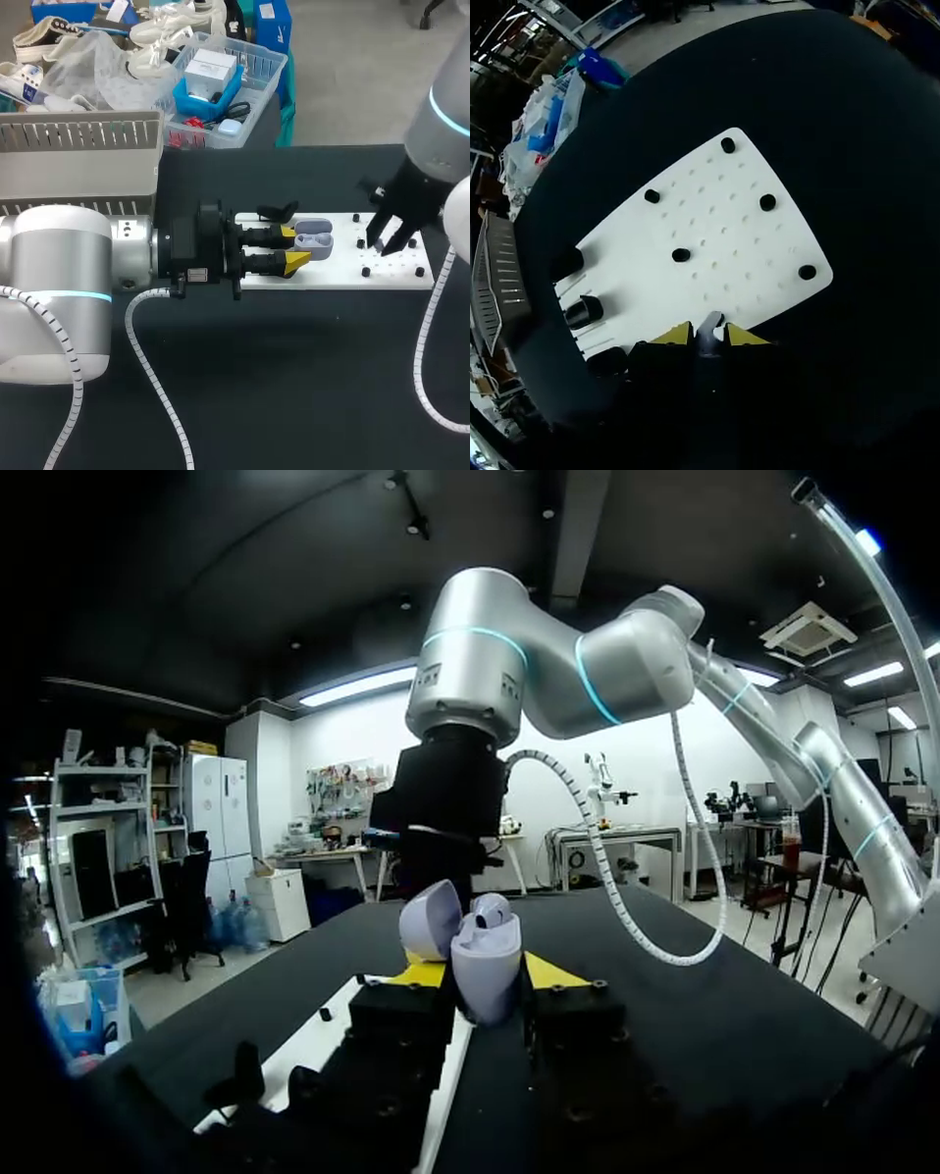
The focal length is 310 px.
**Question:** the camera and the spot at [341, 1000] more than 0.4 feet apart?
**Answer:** yes

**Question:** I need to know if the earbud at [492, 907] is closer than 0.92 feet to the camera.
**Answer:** yes

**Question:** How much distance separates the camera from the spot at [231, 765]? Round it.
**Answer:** approximately 8 feet

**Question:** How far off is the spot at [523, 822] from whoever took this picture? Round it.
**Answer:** approximately 10 feet

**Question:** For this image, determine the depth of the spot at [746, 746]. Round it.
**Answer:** approximately 9 feet

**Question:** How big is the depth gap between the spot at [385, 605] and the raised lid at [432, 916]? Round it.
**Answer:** approximately 8 feet

